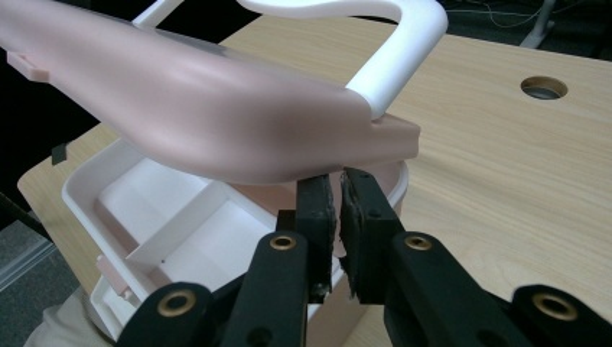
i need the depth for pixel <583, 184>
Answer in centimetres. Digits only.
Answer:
29.8
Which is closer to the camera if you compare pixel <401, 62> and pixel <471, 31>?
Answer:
pixel <401, 62>
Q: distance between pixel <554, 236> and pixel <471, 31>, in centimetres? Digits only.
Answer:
163.6
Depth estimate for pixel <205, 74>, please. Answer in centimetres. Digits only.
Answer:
8.1
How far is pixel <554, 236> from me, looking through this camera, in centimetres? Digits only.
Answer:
27.2
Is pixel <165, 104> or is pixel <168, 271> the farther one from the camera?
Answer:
pixel <168, 271>
